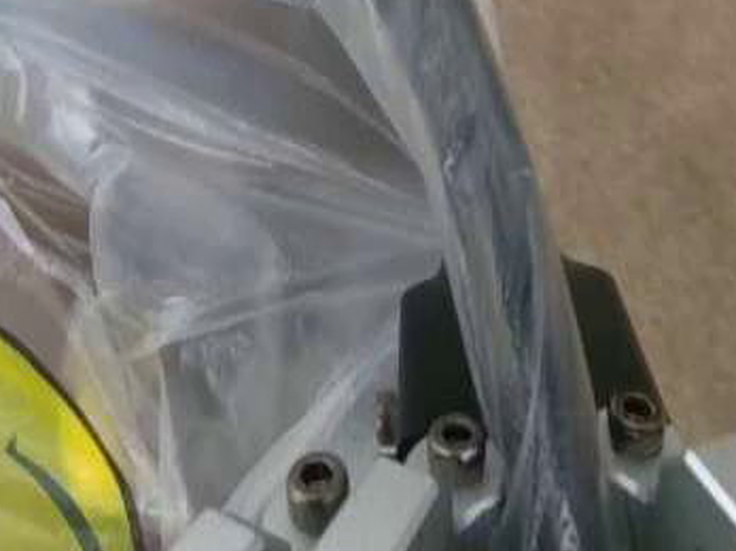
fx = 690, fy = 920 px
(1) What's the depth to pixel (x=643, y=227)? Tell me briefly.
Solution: Looking through the camera, pixel (x=643, y=227) is about 15.1 inches away.
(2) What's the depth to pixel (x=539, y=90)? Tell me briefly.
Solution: Looking through the camera, pixel (x=539, y=90) is about 17.0 inches away.
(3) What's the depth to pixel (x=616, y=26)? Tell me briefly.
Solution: Looking through the camera, pixel (x=616, y=26) is about 16.2 inches away.
